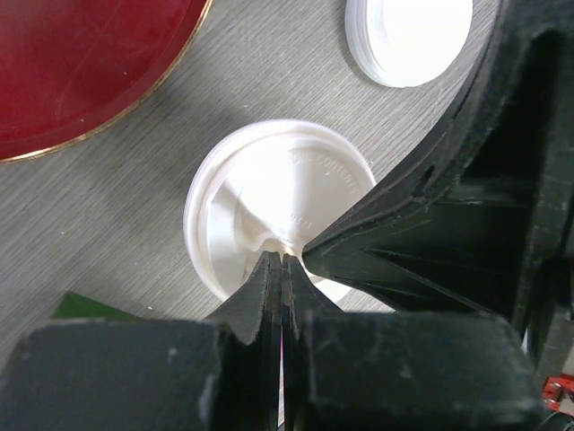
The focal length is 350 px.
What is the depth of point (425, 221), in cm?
9.6
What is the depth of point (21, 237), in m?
0.22
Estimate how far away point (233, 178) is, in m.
0.14
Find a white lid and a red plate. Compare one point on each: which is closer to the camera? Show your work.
White lid: pixel (405, 42), depth ≈ 23.1 cm
Red plate: pixel (82, 60), depth ≈ 20.2 cm
Comparison: 20.2 < 23.1
Closer: red plate
